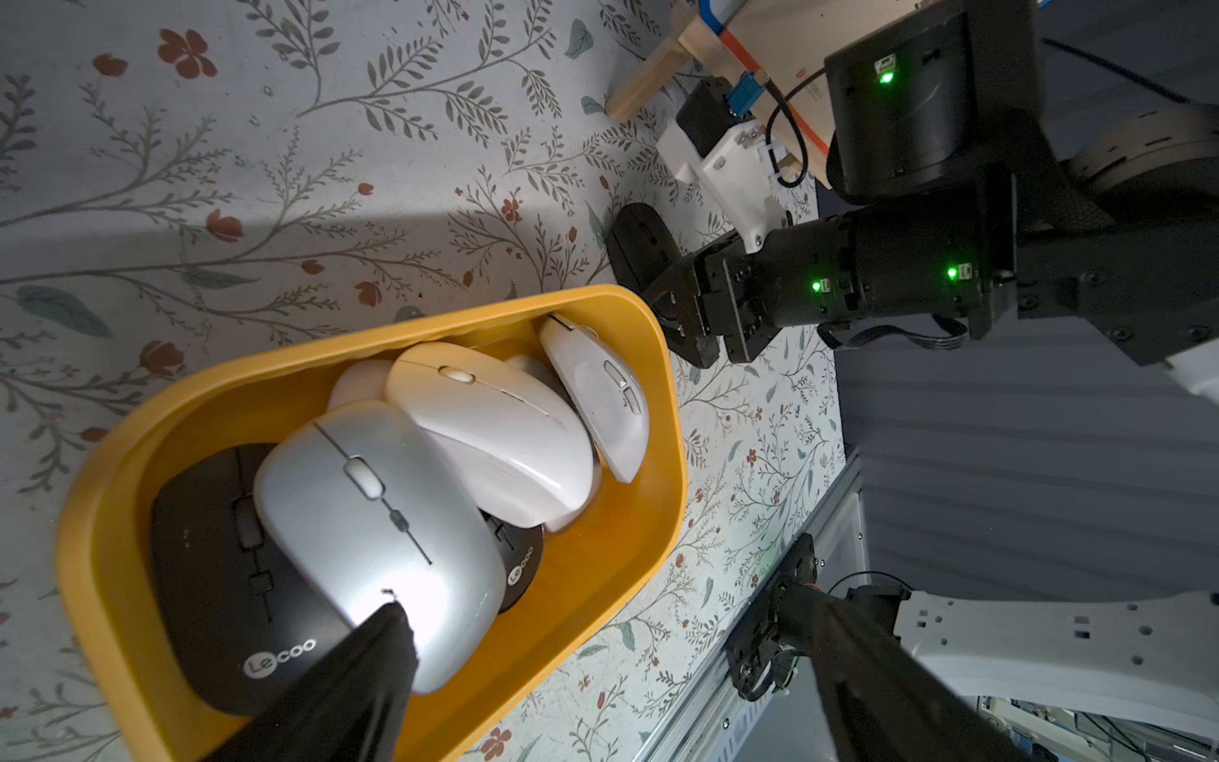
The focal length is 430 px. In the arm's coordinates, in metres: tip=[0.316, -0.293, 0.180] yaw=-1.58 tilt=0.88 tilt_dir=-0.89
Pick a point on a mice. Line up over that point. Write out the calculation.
Mice: at (370, 514)
Spot straight below the gripper: (445, 532)
Error right in the image ≈ -0.025 m
Error up in the image ≈ 0.011 m
Image right, in the arm's axes = (cos(yaw), sin(yaw)) = (cos(-1.58), sin(-1.58)) = (-0.009, -1.000)
Image up, in the arm's axes = (-sin(yaw), cos(yaw)) = (1.000, -0.009)
Move = error right · image right + error up · image up = -0.025 · (-0.009, -1.000) + 0.011 · (1.000, -0.009) = (0.011, 0.025) m
Goal = tip + move = (0.316, -0.293) + (0.011, 0.025) = (0.327, -0.268) m
Length of the move = √(0.011² + 0.025²) = 0.027 m
Lined up to begin with (within 0.02 m)? 0.027 ≥ 0.02, so no
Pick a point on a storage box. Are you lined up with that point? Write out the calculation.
Storage box: at (603, 546)
Spot straight below the gripper: (445, 532)
Error right in the image ≈ 0.122 m
Error up in the image ≈ -0.042 m
Image right, in the arm's axes = (cos(yaw), sin(yaw)) = (cos(-1.58), sin(-1.58)) = (-0.009, -1.000)
Image up, in the arm's axes = (-sin(yaw), cos(yaw)) = (1.000, -0.009)
Move = error right · image right + error up · image up = 0.122 · (-0.009, -1.000) + (-0.042) · (1.000, -0.009) = (-0.043, -0.122) m
Goal = tip + move = (0.316, -0.293) + (-0.043, -0.122) = (0.273, -0.415) m
Length of the move = √((-0.043)² + (-0.122)²) = 0.129 m
Lined up (within 0.02 m)? 0.129 ≥ 0.02, so no
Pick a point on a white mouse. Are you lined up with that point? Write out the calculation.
White mouse: at (510, 435)
Spot straight below the gripper: (445, 532)
Error right in the image ≈ 0.029 m
Error up in the image ≈ 0.032 m
Image right, in the arm's axes = (cos(yaw), sin(yaw)) = (cos(-1.58), sin(-1.58)) = (-0.009, -1.000)
Image up, in the arm's axes = (-sin(yaw), cos(yaw)) = (1.000, -0.009)
Move = error right · image right + error up · image up = 0.029 · (-0.009, -1.000) + 0.032 · (1.000, -0.009) = (0.032, -0.029) m
Goal = tip + move = (0.316, -0.293) + (0.032, -0.029) = (0.348, -0.322) m
Length of the move = √(0.032² + (-0.029)²) = 0.043 m
Lined up (within 0.02 m)? 0.043 ≥ 0.02, so no
